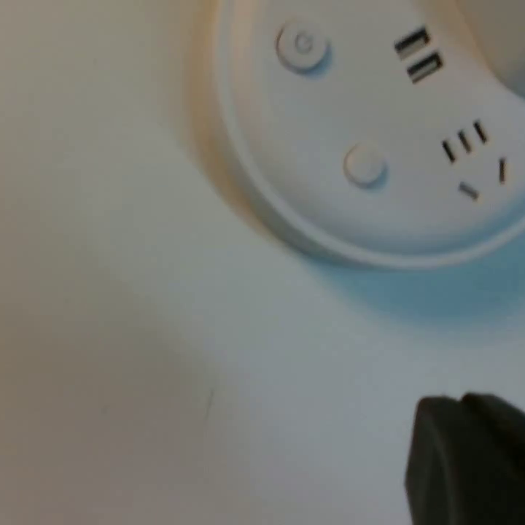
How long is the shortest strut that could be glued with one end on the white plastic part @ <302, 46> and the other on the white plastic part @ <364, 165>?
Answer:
Around 2.8 cm
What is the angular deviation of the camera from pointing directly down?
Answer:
Around 13 deg
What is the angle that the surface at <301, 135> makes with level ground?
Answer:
Around 3 deg
